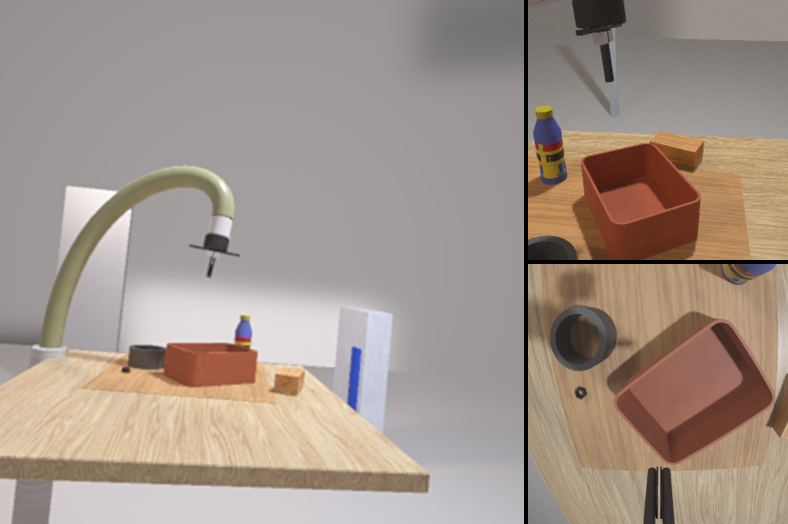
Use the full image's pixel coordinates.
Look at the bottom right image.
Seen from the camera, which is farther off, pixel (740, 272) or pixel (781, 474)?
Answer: Pixel (781, 474).
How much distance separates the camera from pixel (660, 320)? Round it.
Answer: About 12 inches.
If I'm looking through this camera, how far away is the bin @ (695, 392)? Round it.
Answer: About 14 inches.
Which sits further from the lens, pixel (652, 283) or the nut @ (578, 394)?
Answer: The nut @ (578, 394).
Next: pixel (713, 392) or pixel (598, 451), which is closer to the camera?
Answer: Pixel (713, 392).
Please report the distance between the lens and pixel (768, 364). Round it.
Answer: About 13 inches.
